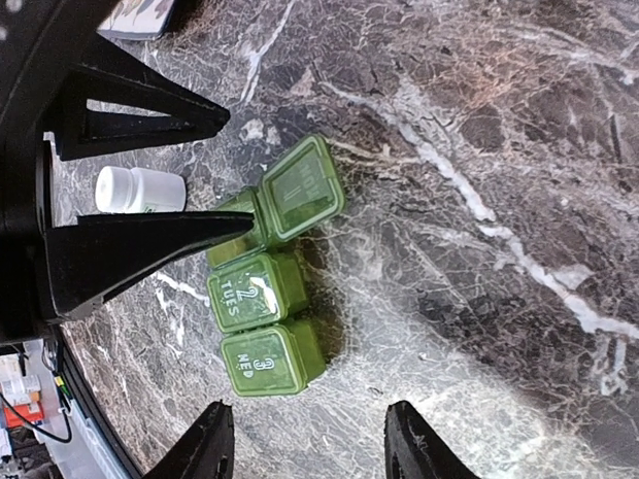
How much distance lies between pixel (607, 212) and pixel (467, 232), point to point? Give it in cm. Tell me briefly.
About 5.2 cm.
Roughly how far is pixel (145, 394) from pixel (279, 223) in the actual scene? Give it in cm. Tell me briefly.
Looks like 21.2 cm.
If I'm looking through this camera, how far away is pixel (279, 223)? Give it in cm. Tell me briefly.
About 13.5 cm.
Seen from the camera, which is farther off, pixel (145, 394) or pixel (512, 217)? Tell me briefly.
Probably pixel (145, 394).
